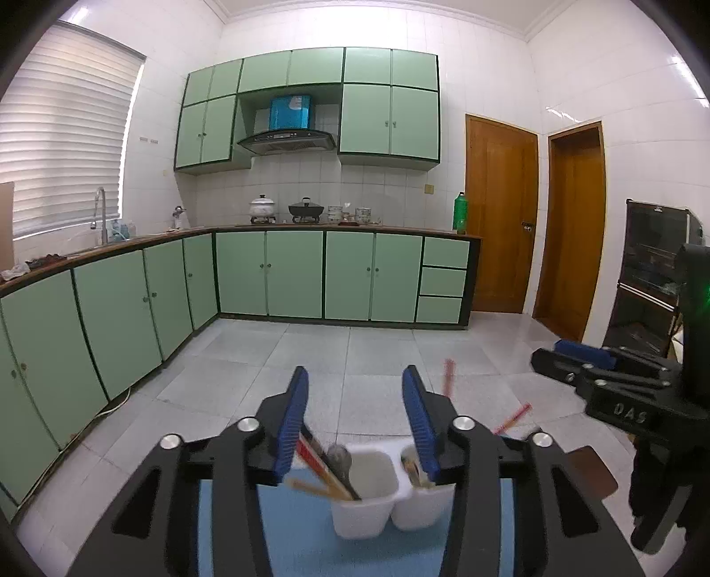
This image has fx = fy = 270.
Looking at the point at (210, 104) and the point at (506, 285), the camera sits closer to the point at (210, 104).
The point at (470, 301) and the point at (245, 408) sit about 5.8ft from each other.
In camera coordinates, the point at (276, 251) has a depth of 6.5ft.
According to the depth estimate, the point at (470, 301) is 6.7ft from the camera.
